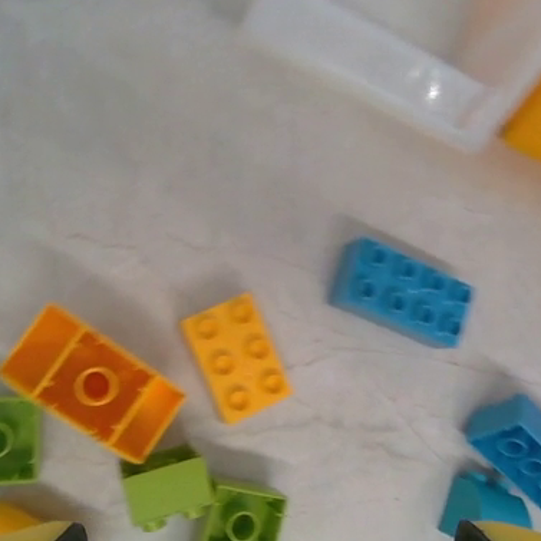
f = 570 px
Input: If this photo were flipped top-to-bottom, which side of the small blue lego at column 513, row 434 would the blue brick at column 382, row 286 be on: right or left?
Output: left
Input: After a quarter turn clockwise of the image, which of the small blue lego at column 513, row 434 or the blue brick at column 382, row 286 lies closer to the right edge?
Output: the blue brick
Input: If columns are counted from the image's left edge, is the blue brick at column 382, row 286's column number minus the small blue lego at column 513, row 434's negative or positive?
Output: negative
